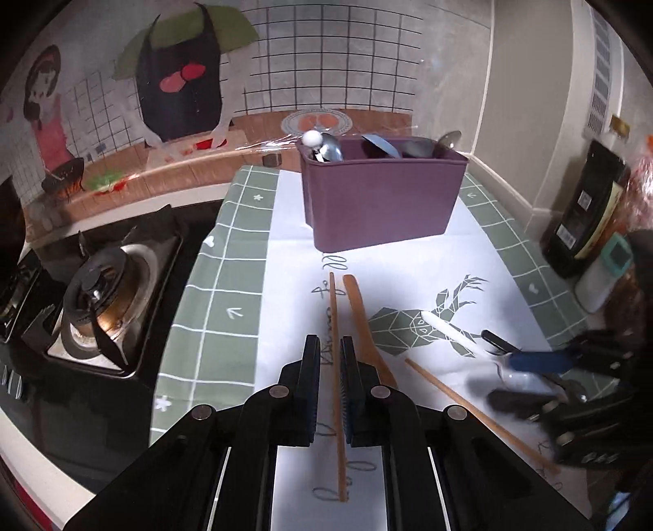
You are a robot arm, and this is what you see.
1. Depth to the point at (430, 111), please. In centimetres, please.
34.7
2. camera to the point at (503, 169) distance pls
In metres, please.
0.331
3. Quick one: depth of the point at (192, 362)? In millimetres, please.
175
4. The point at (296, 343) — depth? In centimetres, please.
20.5
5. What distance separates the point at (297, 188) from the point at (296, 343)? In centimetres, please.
25.7
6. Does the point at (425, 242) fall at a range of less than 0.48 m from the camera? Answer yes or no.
yes
